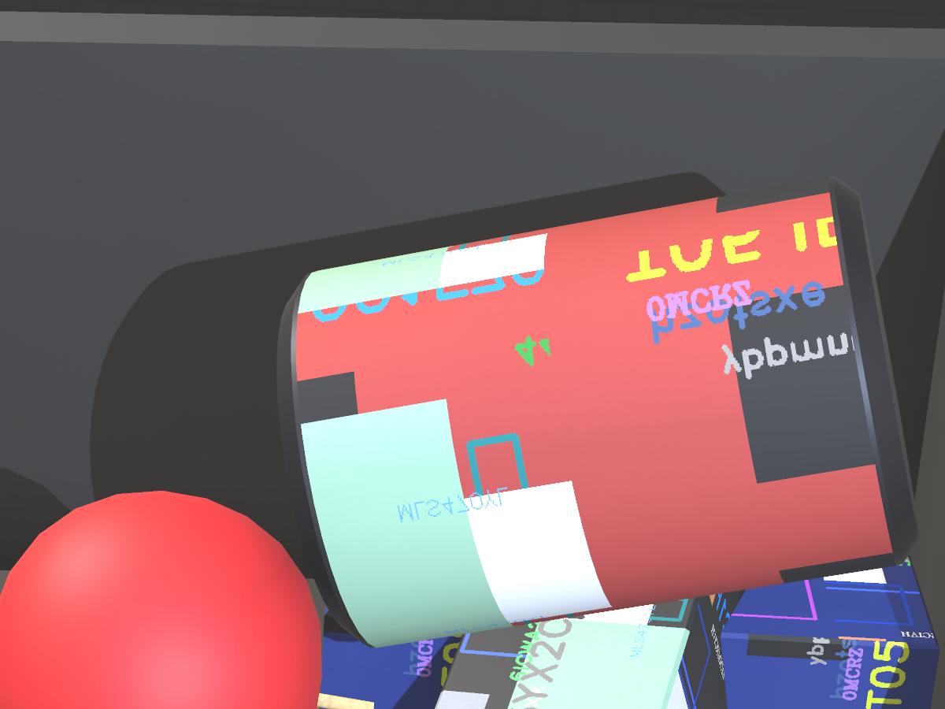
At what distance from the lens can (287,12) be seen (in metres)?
2.574

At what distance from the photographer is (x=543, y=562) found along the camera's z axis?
0.476 metres

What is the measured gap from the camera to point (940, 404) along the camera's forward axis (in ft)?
2.012

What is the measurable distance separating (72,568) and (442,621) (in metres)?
0.077

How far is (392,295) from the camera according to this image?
0.485 metres

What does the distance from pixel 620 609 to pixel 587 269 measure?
2.65 inches

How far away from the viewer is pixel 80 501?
670mm

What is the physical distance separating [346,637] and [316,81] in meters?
0.129

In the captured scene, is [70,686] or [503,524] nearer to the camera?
[70,686]

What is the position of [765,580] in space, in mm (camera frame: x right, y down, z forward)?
(54, 42, 486)

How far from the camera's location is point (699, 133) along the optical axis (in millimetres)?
585

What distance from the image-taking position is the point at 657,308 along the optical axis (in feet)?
1.535

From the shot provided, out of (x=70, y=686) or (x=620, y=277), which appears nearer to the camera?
(x=70, y=686)

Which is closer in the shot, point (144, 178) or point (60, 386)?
point (144, 178)

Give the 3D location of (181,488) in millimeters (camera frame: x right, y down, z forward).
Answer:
(-74, 34, 665)

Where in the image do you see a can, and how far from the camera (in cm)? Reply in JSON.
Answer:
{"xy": [595, 417], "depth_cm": 46.5}

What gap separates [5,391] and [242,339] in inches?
2.48

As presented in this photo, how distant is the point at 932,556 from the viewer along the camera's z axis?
622 mm
